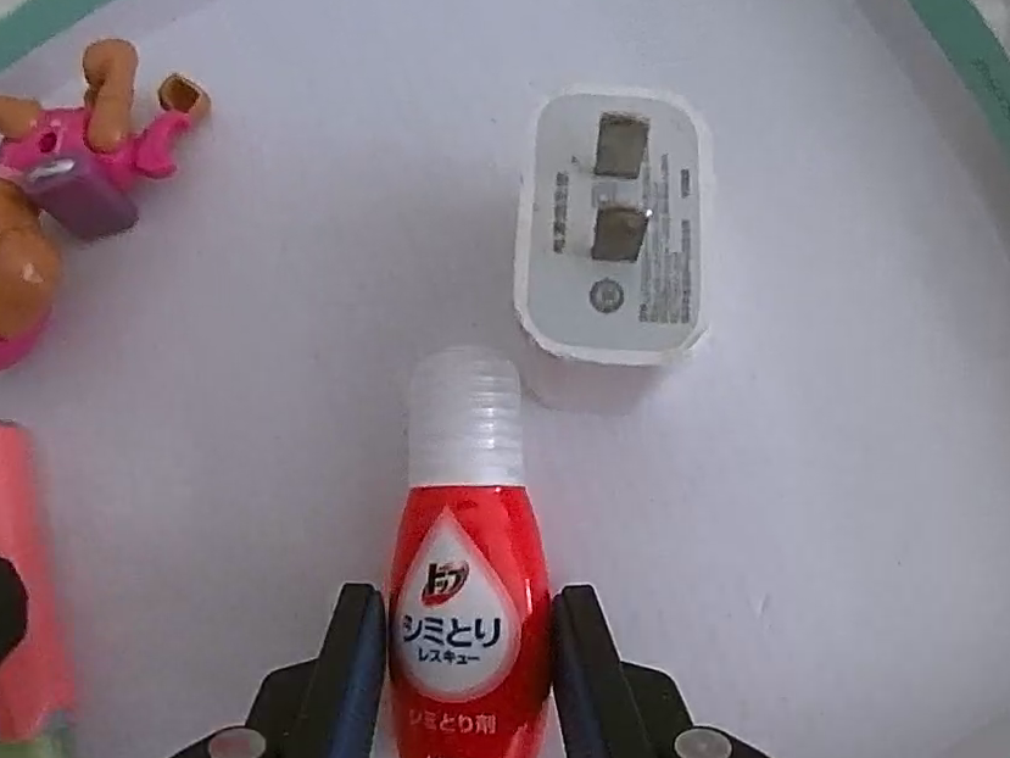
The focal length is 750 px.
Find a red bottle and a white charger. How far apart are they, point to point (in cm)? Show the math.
Red bottle: at (468, 564), depth ~ 11.1 cm
White charger: at (610, 257), depth ~ 9.6 cm
Gap across the image ~ 4.7 cm
Depth gap = 11.1 - 9.6 = 1.5 cm
Distance = sqrt(gap across the image**2 + depth gap**2) = sqrt(4.7**2 + 1.5**2) = 4.9 cm
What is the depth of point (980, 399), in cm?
12.5
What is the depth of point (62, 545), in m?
0.145
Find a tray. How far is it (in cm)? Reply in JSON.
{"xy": [902, 527], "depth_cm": 12.4}
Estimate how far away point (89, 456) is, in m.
0.147
